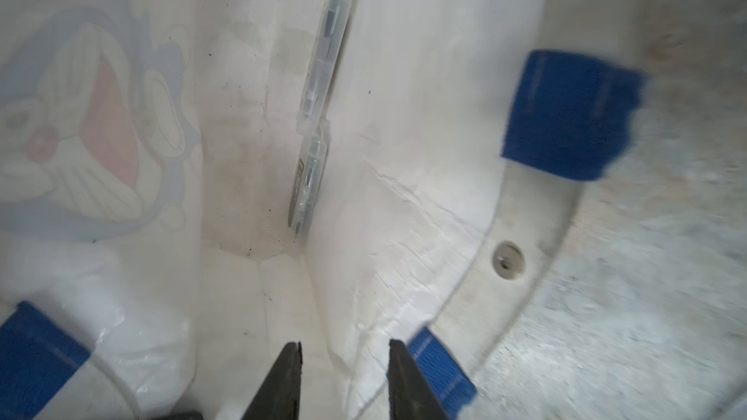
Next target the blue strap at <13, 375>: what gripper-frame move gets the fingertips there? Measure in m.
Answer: My fingers reach the blue strap at <13, 375> once I move 0.144 meters left, 0.038 meters down and 0.014 meters forward.
